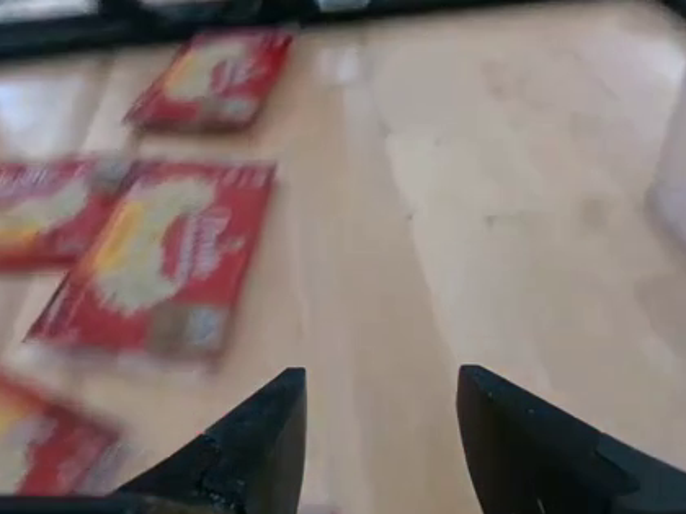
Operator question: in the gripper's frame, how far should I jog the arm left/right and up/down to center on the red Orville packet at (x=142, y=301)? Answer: left: 0.110 m and down: 0.045 m
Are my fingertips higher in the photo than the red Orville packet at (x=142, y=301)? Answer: no
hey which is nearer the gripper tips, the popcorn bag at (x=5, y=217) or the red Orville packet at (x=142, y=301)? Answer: red Orville packet
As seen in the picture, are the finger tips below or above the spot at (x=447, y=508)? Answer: above
